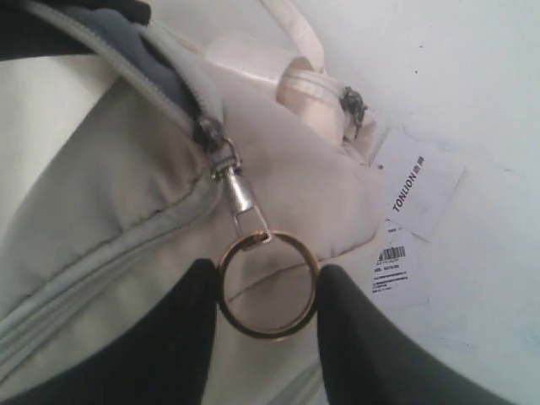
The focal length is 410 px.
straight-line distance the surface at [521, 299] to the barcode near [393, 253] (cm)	10
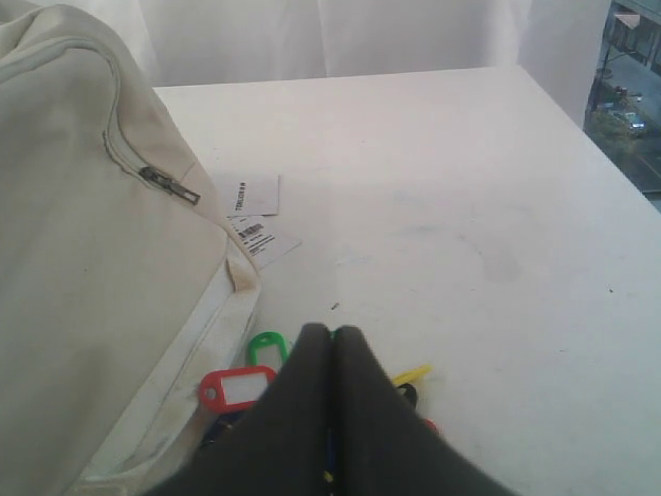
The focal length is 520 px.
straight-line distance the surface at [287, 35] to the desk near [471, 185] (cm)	41
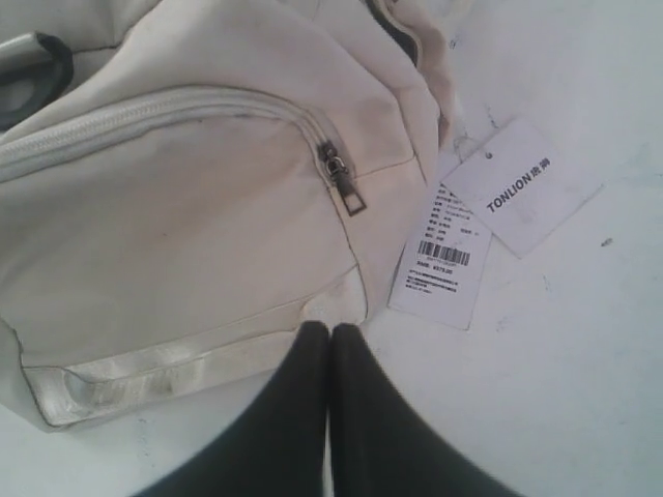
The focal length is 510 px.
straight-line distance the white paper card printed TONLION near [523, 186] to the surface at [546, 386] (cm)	12
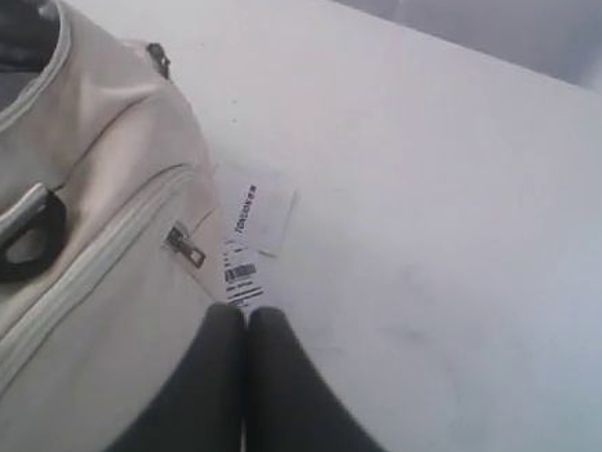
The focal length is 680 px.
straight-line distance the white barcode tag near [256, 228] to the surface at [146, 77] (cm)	22
